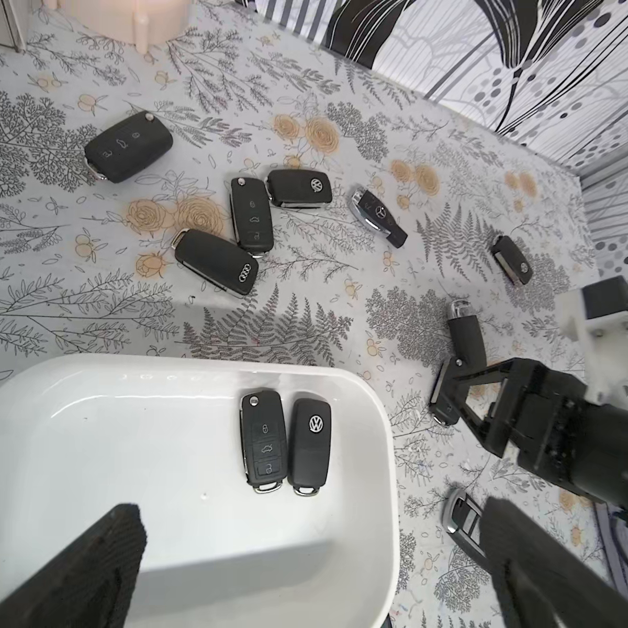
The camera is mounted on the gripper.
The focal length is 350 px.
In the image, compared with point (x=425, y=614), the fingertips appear higher.
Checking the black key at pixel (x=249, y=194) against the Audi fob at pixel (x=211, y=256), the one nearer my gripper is the Audi fob.
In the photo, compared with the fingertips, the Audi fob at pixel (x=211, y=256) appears higher.
